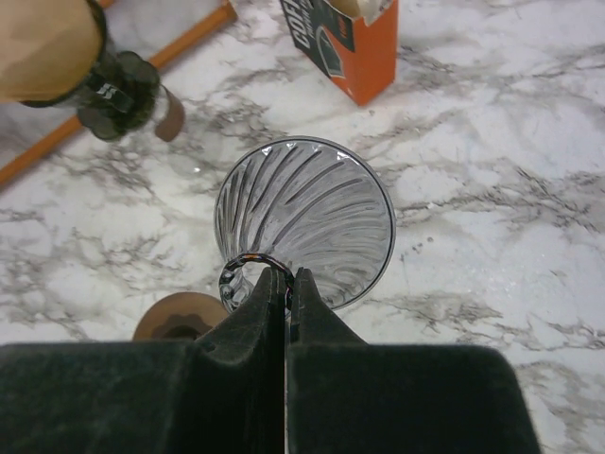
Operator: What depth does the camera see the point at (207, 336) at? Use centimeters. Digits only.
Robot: 8.1
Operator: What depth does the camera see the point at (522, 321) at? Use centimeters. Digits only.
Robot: 35.8
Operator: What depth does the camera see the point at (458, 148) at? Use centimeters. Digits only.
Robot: 40.8
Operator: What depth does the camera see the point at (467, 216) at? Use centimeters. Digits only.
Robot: 39.1
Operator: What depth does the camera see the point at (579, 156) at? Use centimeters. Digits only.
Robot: 37.4
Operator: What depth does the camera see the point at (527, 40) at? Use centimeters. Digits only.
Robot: 41.1
